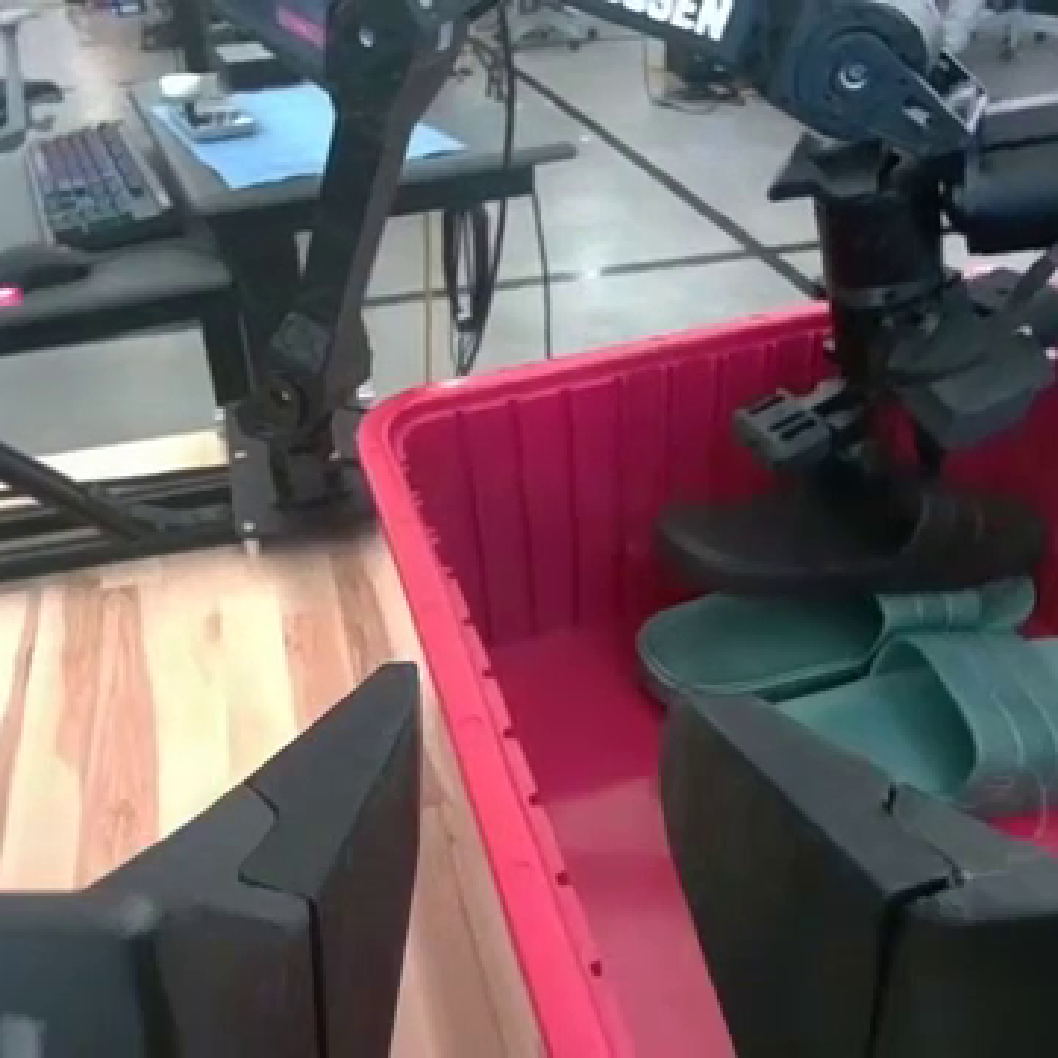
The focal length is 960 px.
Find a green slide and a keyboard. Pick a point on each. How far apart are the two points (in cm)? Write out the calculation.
Green slide: pixel (730, 645), depth ≈ 60.9 cm
Keyboard: pixel (104, 201), depth ≈ 114.6 cm
Offset across the image ≈ 76.2 cm
Depth offset = 114.6 - 60.9 = 53.7 cm
Straight-line distance = √(offset across the image² + depth offset²) = √(76.2² + 53.7²) = 93.2 cm
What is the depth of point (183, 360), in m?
2.837
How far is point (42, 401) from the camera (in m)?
2.685
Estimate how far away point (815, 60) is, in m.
0.419
